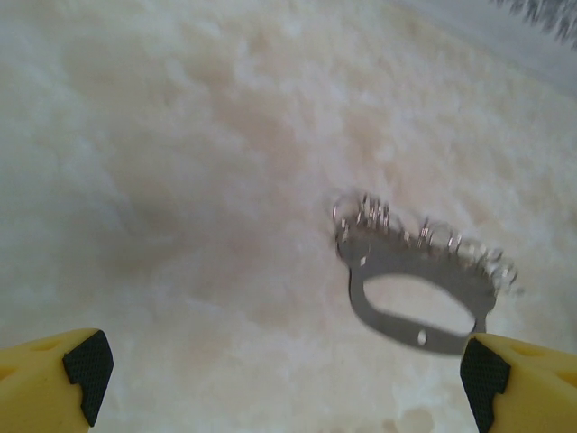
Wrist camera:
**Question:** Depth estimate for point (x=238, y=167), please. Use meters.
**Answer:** 0.237 meters.

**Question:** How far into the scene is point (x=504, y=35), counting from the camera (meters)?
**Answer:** The depth is 0.468 meters.

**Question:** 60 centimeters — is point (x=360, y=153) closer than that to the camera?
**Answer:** Yes

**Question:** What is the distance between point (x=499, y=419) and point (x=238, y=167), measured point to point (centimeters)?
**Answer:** roughly 19.4 centimeters

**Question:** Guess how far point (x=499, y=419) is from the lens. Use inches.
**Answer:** Looks like 3.1 inches.

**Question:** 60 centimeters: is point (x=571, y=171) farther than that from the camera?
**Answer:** No

